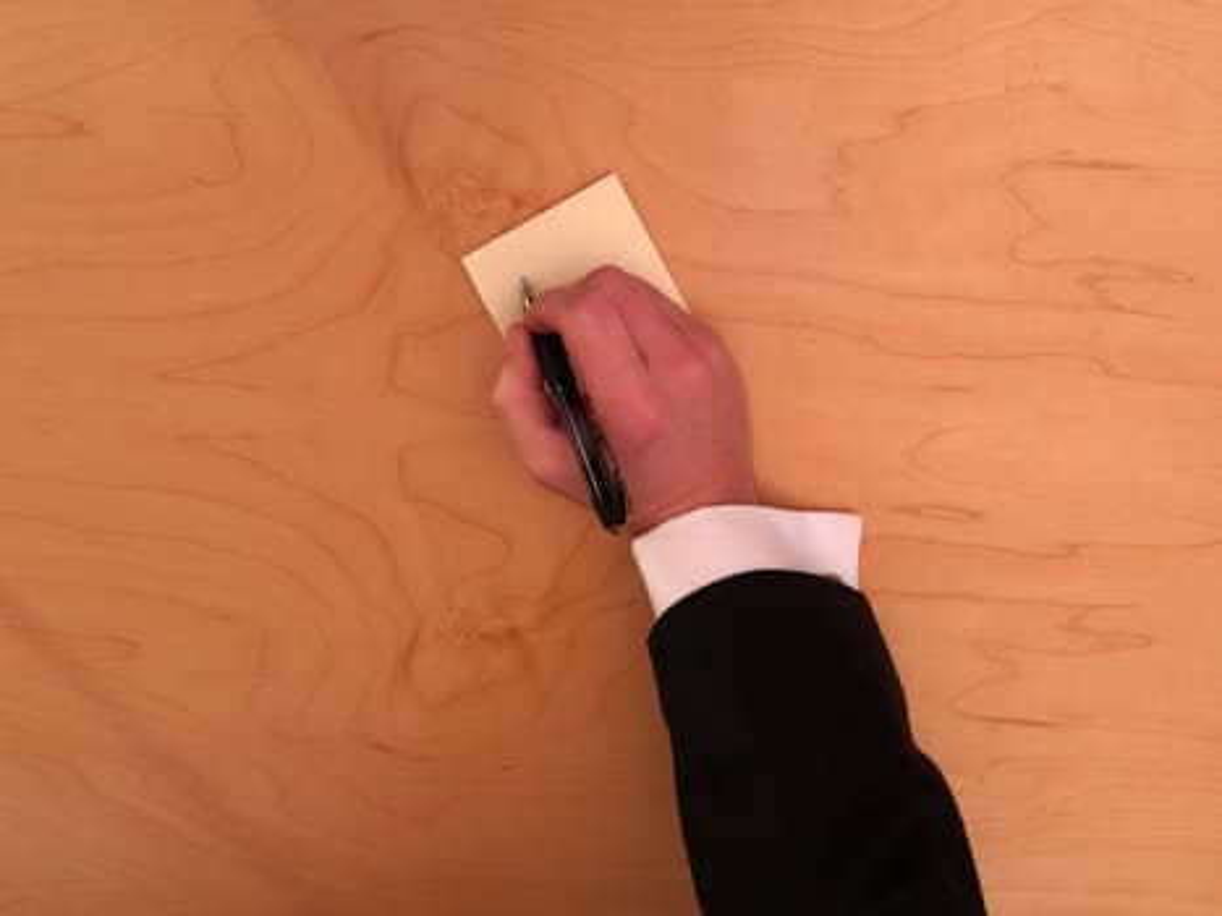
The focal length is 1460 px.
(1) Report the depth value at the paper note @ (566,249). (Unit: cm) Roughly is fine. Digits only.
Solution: 64
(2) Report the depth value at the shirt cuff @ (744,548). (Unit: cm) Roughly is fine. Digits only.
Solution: 63
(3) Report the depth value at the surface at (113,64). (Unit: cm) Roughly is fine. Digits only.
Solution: 64
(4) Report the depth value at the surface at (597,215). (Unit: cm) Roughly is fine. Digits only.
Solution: 64
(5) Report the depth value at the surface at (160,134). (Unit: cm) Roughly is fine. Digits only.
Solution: 64
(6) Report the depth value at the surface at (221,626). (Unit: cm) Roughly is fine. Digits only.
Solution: 65
